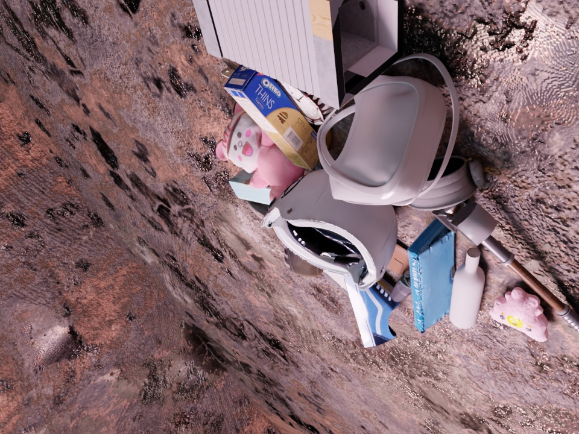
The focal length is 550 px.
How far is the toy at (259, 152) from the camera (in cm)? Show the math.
Edges: (235, 105), (303, 174)
Real size: about 19.0 cm
Size in pixels = sqrt((303 - 235)^2 + (174 - 105)^2) = 97 px
Depth = focal length * real size / size in pixels = 550 * 19.0 / 97 = 107.7 cm
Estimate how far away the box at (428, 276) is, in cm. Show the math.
Edges: (431, 222), (431, 325)
Real size: about 18.6 cm
Size in pixels = 325 - 222 = 103 px
Depth = focal length * real size / size in pixels = 550 * 18.6 / 103 = 99.3 cm
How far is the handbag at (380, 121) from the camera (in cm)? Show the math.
Edges: (403, 57), (403, 206)
Real size: about 21.4 cm
Size in pixels = 206 - 57 = 149 px
Depth = focal length * real size / size in pixels = 550 * 21.4 / 149 = 79.0 cm
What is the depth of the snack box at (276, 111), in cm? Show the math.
Edges: (235, 69), (318, 161)
Real size: about 20.4 cm
Size in pixels = sqrt((318 - 235)^2 + (161 - 69)^2) = 124 px
Depth = focal length * real size / size in pixels = 550 * 20.4 / 124 = 90.5 cm
